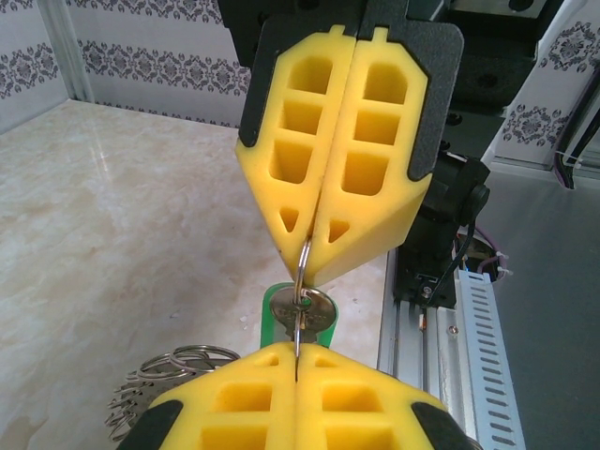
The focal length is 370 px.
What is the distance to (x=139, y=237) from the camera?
0.479 meters

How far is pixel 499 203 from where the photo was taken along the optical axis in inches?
23.16

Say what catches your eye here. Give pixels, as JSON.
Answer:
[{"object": "key", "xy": [298, 314]}]

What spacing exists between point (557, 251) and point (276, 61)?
1.826 ft

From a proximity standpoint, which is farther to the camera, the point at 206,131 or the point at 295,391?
the point at 206,131

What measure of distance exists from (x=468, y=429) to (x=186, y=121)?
2.249 ft

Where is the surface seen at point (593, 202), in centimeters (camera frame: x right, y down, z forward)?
(50.2, -4.4, 61.0)

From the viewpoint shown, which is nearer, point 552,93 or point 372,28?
point 372,28

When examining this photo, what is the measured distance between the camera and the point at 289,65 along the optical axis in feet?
0.324

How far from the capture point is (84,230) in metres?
0.484

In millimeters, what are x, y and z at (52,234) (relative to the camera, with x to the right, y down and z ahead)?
(-312, 9, 472)

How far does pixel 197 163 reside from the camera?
2.051 feet

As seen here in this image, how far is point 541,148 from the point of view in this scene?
2.200ft

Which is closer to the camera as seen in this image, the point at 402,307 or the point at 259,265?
the point at 402,307

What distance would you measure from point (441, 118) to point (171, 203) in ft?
1.632

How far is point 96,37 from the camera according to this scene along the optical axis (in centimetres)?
77.1

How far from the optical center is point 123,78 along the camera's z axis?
2.667ft

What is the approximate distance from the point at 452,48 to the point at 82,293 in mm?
434
